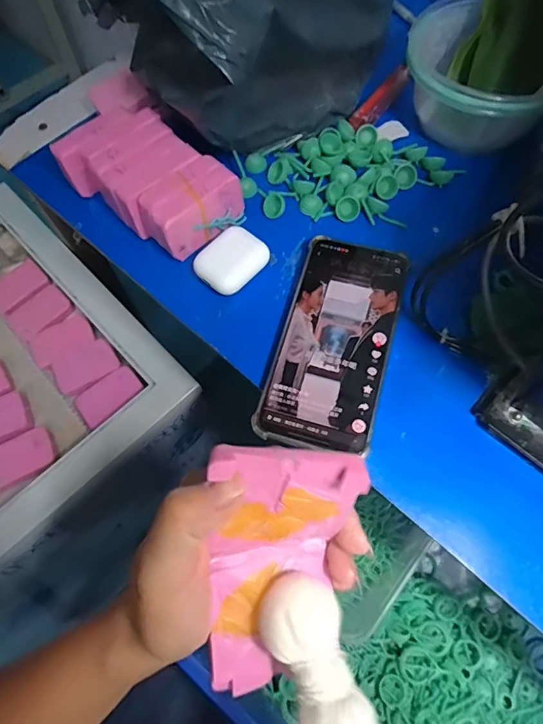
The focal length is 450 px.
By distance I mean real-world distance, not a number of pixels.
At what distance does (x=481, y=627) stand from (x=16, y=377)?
0.539 meters

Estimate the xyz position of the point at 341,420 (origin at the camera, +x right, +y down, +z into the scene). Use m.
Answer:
(0.046, 0.038, 0.293)

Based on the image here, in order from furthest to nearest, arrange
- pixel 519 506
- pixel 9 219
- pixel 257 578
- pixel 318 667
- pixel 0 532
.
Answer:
pixel 9 219
pixel 0 532
pixel 519 506
pixel 257 578
pixel 318 667

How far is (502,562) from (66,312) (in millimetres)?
516

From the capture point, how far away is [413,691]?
1.134ft

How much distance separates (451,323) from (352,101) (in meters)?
0.237

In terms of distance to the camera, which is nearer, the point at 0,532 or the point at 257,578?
the point at 257,578

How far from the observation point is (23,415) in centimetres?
50.2

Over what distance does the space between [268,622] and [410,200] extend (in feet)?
1.074

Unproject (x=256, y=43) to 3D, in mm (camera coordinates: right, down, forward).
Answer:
(-9, -189, 266)

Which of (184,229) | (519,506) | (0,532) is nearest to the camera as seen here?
(519,506)

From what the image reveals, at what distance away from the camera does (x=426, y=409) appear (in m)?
0.306

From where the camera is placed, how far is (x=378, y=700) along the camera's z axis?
347mm

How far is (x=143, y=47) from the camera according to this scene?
14.72 inches

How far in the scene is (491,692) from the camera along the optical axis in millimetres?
347

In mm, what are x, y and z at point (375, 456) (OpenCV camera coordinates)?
(67, 61, 290)

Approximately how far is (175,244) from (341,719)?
0.986 ft

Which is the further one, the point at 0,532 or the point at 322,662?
the point at 0,532

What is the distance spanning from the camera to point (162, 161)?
34.2cm

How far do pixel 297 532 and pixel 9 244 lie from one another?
1.901 ft

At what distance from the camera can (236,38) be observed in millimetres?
259

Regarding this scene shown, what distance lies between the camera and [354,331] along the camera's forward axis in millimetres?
317

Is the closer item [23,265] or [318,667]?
[318,667]
